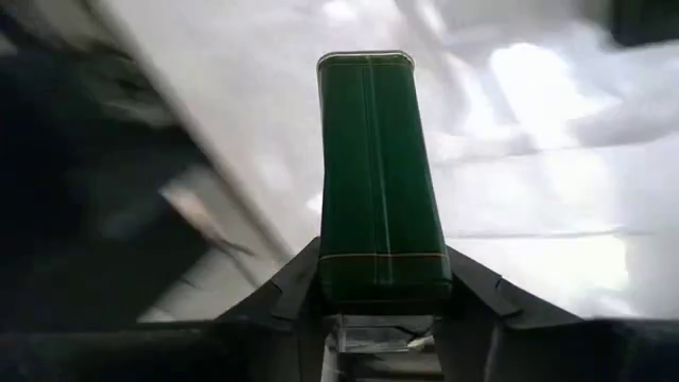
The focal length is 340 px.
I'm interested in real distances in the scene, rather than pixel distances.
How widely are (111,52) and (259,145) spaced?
0.195 meters

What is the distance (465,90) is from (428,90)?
0.027 m

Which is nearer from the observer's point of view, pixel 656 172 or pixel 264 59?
pixel 656 172

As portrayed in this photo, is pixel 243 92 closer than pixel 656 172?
No

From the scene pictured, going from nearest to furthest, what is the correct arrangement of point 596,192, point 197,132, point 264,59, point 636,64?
point 636,64 → point 596,192 → point 264,59 → point 197,132

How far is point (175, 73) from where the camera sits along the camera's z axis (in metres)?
0.350

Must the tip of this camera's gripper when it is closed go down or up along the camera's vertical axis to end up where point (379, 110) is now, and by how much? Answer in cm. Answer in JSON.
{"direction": "up", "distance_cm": 4.1}

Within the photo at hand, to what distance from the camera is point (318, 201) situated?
363mm

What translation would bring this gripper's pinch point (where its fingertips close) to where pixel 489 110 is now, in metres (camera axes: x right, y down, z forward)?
(0.095, -0.077, 0.138)

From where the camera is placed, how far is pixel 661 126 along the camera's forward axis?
0.211 m

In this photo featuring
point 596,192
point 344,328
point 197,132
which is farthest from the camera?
point 197,132

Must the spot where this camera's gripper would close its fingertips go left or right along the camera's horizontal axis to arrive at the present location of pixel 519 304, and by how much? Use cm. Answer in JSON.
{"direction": "right", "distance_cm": 2.2}

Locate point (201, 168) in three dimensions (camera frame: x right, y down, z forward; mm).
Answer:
(-173, -29, 413)

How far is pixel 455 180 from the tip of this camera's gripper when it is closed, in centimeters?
19.8

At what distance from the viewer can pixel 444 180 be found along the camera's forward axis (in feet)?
0.957

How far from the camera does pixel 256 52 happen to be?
300 millimetres

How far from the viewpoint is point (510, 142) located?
0.830 feet

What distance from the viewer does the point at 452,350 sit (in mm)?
79

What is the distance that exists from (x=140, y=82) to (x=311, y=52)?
0.220 m

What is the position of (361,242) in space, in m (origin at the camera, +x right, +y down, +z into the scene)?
(0.004, 0.011, 0.076)

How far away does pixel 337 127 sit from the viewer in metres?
0.091

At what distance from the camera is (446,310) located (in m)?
0.078

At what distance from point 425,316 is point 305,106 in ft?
0.847

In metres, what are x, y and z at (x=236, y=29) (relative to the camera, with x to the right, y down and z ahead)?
(-0.094, -0.141, 0.295)

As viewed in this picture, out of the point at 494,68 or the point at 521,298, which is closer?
the point at 521,298

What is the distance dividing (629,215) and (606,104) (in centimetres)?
8.9
